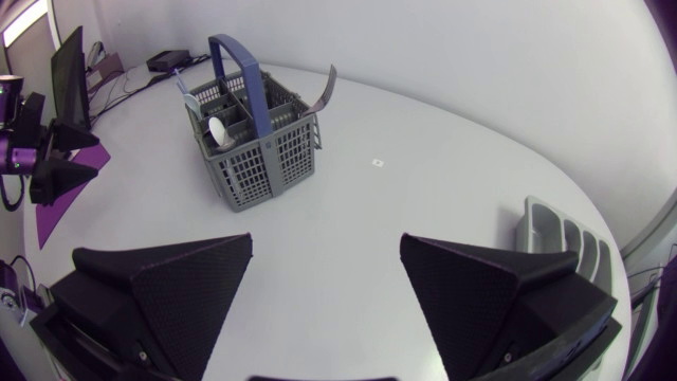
In terms of distance from the camera, does the point at (x=406, y=34) exceed the point at (x=273, y=222)? Reply YES or NO.
YES.

Depth of the point at (x=237, y=118) from the viewer?
13.6in.

Between the point at (x=337, y=143) and the point at (x=406, y=34), what's the distance?
12.5in.

Work out whether the point at (x=450, y=71) or the point at (x=336, y=271) is the more distant one.
The point at (x=450, y=71).

Is it the point at (x=449, y=238) or the point at (x=337, y=143) that's closer to the camera?
The point at (x=449, y=238).

